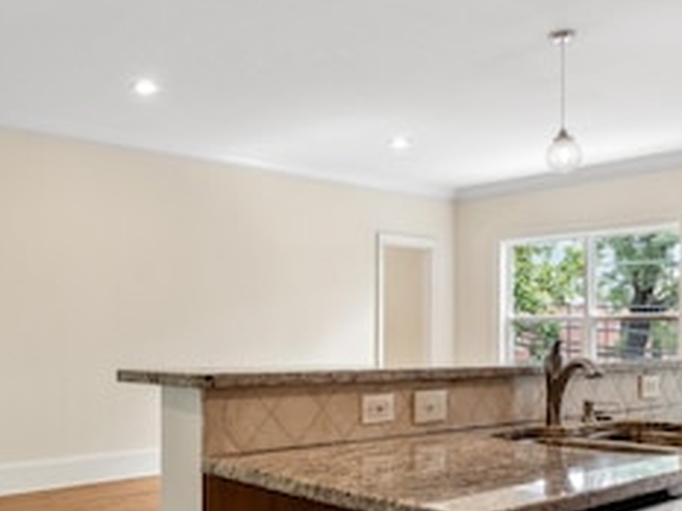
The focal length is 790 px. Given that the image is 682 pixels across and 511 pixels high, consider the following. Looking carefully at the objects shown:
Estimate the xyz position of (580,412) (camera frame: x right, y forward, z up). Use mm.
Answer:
(727, 2545, -504)

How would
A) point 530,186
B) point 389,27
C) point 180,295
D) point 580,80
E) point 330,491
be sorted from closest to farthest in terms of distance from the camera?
point 330,491
point 389,27
point 580,80
point 180,295
point 530,186

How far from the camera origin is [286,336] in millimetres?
7103

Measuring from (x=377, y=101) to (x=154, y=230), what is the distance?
2.03 meters

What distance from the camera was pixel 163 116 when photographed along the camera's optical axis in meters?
5.55

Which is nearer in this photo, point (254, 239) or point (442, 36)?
point (442, 36)

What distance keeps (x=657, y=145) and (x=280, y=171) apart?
3059mm

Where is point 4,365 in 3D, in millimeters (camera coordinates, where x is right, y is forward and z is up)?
(-2348, 5160, -765)

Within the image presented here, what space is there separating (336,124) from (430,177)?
86.9 inches

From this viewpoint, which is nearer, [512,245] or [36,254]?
[36,254]

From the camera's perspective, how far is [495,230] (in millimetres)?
8396

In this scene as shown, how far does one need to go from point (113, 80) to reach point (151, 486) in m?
2.84

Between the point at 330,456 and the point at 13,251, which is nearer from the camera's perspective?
the point at 330,456

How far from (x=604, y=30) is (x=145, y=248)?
3507mm

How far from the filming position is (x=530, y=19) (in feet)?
13.5

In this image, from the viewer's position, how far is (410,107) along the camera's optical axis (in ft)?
18.3

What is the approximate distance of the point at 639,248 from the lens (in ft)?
24.5

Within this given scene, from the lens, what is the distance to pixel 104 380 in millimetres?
5708

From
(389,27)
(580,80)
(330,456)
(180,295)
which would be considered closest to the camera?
(330,456)

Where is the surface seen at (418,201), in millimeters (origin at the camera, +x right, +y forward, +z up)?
(732, 8432, 514)

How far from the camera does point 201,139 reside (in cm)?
621

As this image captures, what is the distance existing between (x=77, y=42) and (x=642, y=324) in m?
5.46

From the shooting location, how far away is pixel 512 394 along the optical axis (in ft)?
7.62
